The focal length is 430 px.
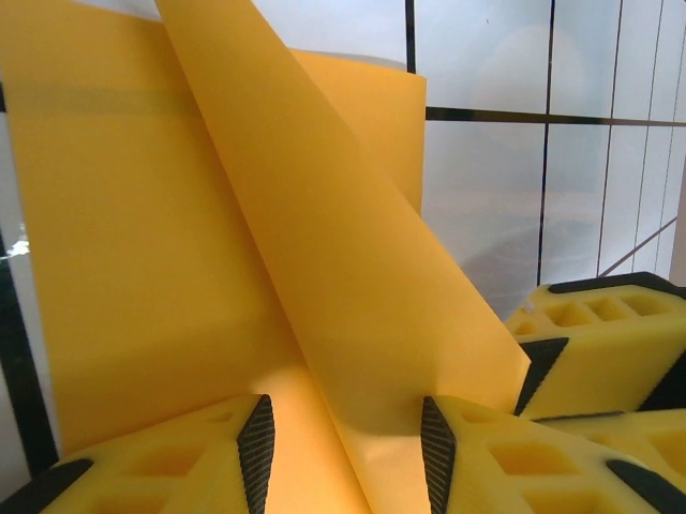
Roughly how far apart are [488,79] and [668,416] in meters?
0.114

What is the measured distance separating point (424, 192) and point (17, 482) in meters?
0.114

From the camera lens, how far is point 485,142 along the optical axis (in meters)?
0.152

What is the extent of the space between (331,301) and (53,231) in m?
0.049

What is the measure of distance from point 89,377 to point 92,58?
2.02 inches

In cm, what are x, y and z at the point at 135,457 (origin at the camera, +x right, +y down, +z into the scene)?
(-3.2, 3.1, 6.5)

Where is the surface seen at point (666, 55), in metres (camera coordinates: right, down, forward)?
(0.256, -0.161, 0.330)

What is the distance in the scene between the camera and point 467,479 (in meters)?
0.062

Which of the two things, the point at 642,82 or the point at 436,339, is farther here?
the point at 642,82

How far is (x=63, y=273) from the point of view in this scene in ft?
0.216

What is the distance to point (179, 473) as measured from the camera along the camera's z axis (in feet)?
0.221

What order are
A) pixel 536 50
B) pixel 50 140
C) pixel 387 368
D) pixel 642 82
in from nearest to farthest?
pixel 50 140 → pixel 387 368 → pixel 536 50 → pixel 642 82

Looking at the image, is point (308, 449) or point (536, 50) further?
point (536, 50)

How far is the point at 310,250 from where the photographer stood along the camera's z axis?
0.267 ft

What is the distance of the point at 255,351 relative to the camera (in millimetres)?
93

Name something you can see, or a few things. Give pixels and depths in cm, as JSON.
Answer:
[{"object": "paper", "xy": [322, 268], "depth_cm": 8.3}]

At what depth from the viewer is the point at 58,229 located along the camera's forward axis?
0.065m

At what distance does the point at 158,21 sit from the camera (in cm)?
7.1
